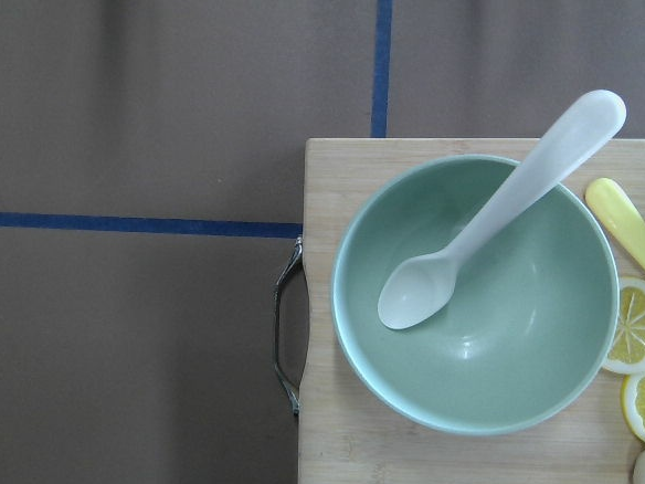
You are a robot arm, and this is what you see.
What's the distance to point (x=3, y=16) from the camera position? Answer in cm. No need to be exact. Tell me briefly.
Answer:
In camera coordinates, point (x=3, y=16) has a depth of 36 centimeters.
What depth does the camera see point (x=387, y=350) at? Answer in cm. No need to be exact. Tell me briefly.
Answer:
The estimated depth of point (x=387, y=350) from the camera is 29 centimeters.
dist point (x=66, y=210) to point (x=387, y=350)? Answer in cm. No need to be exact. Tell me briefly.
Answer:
Point (x=387, y=350) lies at a distance from point (x=66, y=210) of about 24 centimeters.
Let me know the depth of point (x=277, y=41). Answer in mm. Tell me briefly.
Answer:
Point (x=277, y=41) appears at a camera distance of 346 millimeters.
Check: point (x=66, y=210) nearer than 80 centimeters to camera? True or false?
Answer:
true
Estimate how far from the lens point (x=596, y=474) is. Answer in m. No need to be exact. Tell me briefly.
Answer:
The camera is separated from point (x=596, y=474) by 0.32 meters.
